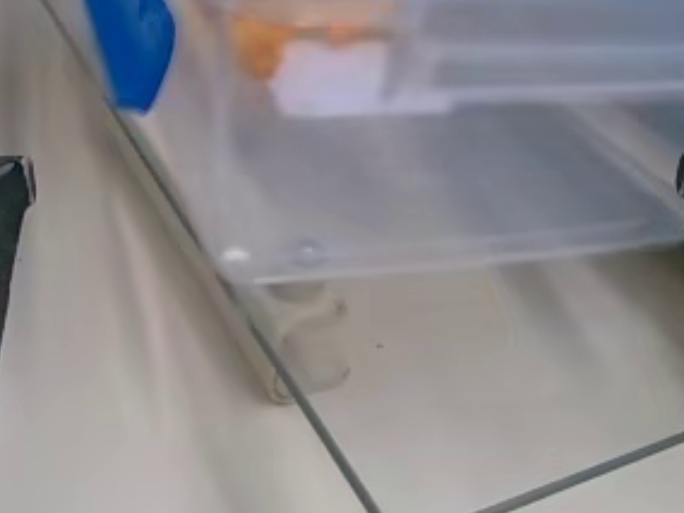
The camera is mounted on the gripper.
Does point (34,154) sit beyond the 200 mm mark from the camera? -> Yes.
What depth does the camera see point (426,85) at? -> That's 192 mm.
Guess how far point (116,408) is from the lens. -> Approximately 197 mm.
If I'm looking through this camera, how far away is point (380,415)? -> The camera is 205 mm from point (380,415).
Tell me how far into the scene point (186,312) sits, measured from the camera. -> The depth is 222 mm.
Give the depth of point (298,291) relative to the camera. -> Its depth is about 233 mm.
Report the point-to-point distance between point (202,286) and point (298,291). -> 23 mm or so.
